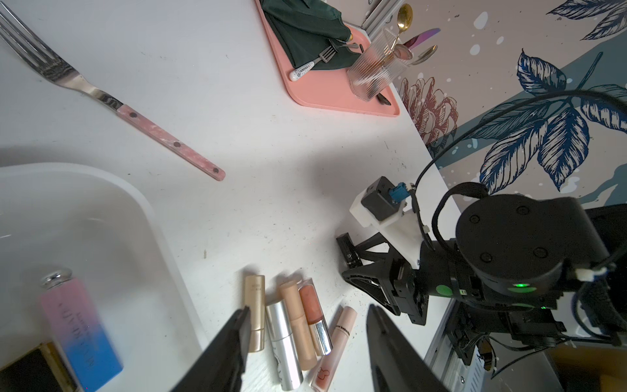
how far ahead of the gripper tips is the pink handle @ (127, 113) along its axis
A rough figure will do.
0.17 m.
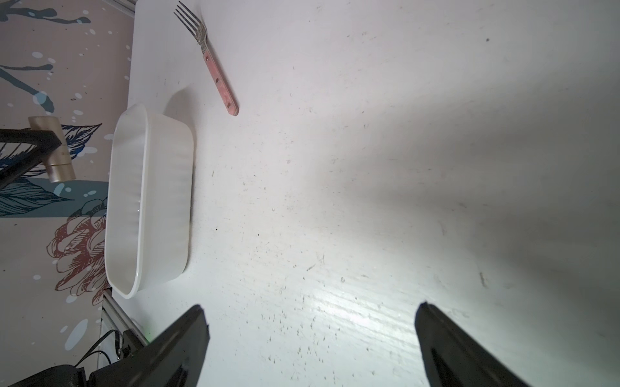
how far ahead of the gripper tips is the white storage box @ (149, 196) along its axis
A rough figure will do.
0.17 m.
